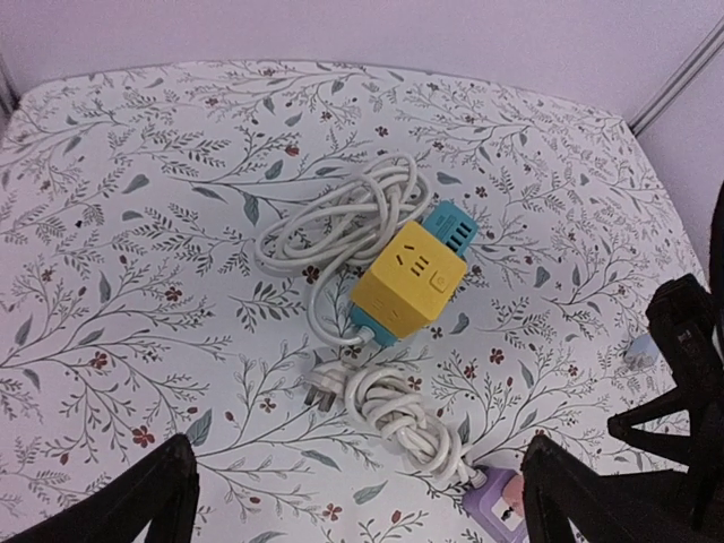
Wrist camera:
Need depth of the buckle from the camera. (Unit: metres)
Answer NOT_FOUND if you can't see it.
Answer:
NOT_FOUND
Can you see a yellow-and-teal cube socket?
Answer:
Yes.
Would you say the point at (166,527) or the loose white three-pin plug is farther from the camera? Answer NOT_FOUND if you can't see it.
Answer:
loose white three-pin plug
